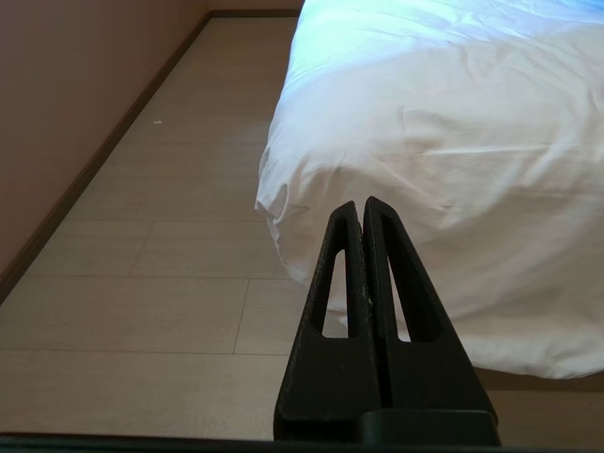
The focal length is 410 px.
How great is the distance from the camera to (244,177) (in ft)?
4.09

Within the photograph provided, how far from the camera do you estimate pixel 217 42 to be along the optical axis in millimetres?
2046

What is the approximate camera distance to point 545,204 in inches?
14.51

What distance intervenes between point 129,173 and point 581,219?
1242mm

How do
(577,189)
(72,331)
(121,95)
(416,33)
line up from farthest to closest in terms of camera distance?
1. (121,95)
2. (72,331)
3. (416,33)
4. (577,189)

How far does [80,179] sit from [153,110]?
1.518 ft

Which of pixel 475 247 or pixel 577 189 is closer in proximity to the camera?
pixel 577 189

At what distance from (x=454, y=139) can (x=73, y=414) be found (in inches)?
32.52

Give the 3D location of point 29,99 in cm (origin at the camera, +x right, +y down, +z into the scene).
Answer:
(-69.7, -32.6, 108.3)

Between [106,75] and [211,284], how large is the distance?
90.8 centimetres

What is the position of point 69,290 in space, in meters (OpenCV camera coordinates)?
(-0.550, 0.153, 0.993)

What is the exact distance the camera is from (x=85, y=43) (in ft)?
4.31

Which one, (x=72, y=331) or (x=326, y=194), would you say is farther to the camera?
(x=72, y=331)

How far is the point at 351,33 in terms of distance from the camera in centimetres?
52.2

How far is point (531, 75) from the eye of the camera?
0.40 meters

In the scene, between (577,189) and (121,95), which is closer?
(577,189)

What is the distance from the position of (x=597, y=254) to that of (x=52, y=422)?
0.92 meters

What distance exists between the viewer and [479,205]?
1.239ft

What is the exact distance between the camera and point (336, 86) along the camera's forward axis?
432 millimetres

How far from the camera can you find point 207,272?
1.00 metres

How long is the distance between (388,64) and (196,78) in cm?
149.6

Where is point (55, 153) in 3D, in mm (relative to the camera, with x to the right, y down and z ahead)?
(-684, -202, 1172)

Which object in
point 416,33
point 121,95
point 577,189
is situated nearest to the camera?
point 577,189
